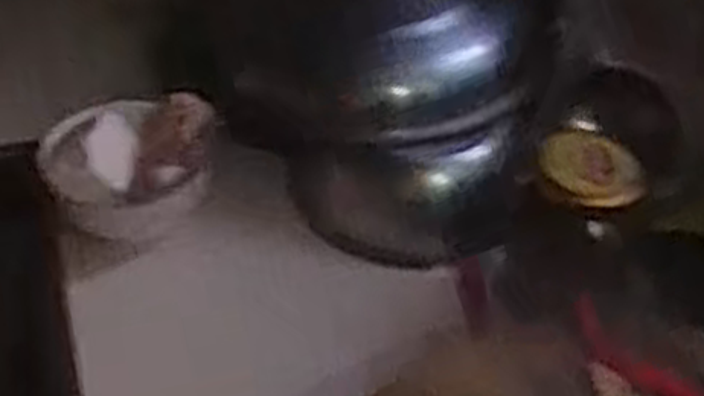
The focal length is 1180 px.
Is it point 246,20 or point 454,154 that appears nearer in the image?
point 454,154

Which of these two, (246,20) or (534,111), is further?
(246,20)

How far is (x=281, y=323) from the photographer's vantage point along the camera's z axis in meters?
0.979

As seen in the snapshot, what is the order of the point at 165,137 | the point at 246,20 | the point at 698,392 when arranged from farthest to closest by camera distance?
the point at 246,20, the point at 165,137, the point at 698,392

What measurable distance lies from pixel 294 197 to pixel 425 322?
148 millimetres

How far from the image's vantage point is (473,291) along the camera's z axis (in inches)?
37.68

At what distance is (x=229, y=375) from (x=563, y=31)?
40.4 cm

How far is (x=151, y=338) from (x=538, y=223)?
0.330 meters

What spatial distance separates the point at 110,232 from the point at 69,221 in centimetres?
3.2

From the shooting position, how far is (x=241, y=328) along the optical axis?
0.986 m

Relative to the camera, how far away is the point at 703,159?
1056 millimetres

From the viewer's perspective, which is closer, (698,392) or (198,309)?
(698,392)

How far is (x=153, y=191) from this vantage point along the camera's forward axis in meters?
0.943

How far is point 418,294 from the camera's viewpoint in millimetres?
964

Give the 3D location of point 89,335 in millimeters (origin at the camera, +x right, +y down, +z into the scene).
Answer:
(-213, 112, 990)

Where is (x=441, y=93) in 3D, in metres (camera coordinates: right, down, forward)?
(0.073, -0.086, 0.966)

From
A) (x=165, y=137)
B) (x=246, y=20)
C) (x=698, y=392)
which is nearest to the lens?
(x=698, y=392)

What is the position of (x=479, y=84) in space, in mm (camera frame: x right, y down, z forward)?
(104, -93, 960)

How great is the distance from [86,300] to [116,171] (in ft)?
0.380

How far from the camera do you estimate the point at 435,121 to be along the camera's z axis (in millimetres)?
963

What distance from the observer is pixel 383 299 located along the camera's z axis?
0.970 metres

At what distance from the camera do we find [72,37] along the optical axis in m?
1.274

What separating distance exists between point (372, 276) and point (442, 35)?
20.6 centimetres
